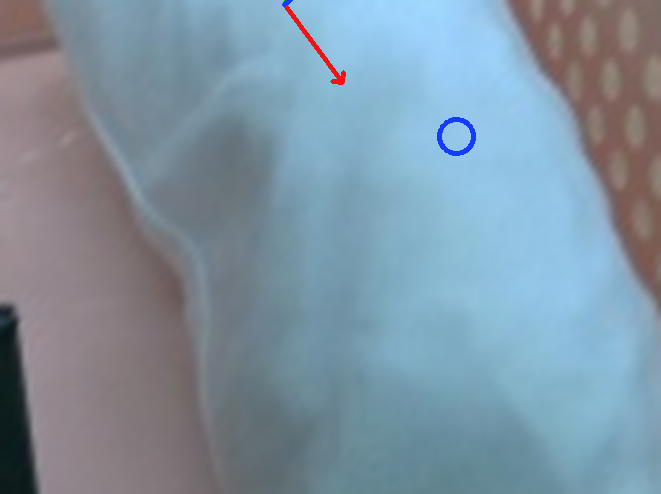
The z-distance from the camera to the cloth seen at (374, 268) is 13.9cm.
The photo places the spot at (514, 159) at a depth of 14.6cm.
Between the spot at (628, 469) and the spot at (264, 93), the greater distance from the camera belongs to the spot at (264, 93).
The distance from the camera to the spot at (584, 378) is 12.7cm.
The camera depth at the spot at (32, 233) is 25.4cm.
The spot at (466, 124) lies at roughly 14.9cm from the camera.
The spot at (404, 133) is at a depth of 14.9cm.
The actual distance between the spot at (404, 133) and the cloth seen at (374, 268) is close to 2.4cm.
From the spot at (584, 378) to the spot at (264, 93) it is 7.6cm.
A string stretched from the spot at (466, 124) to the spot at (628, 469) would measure 5.8cm.
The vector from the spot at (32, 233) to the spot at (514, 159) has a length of 15.2cm.
